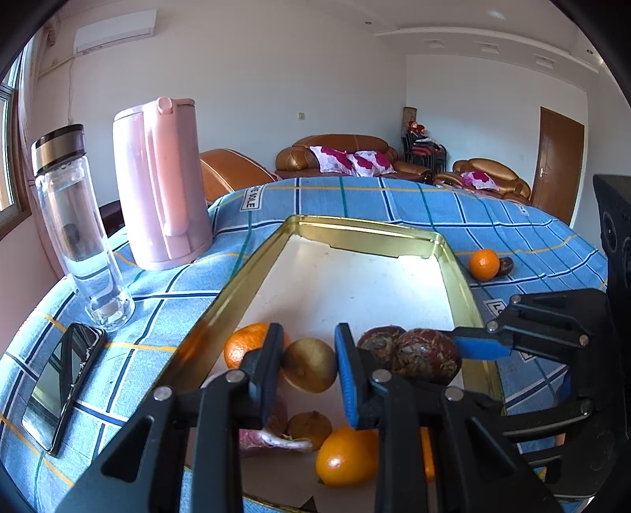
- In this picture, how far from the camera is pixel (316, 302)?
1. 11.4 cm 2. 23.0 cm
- 2
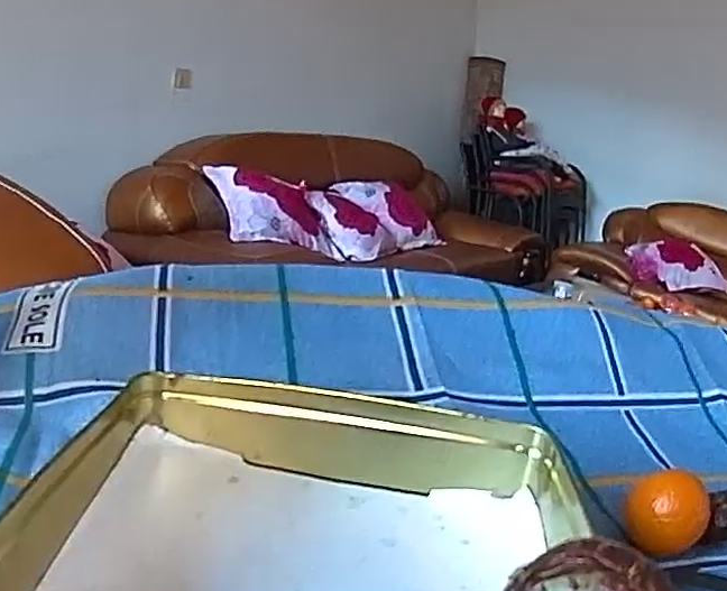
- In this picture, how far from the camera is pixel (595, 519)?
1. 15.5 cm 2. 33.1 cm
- 2
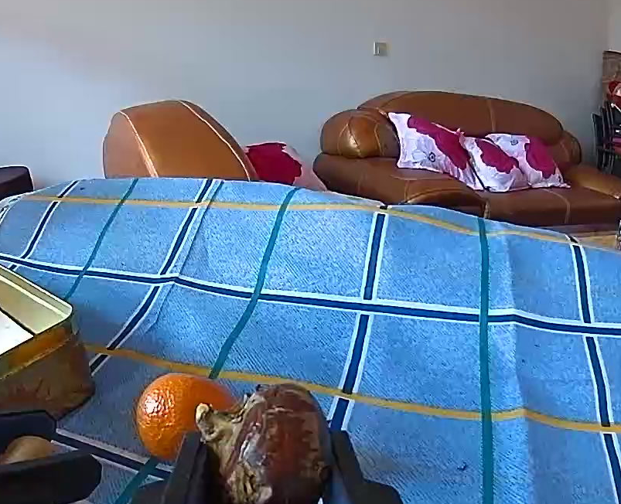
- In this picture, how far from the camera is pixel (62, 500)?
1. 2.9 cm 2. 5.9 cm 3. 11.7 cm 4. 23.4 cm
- 3
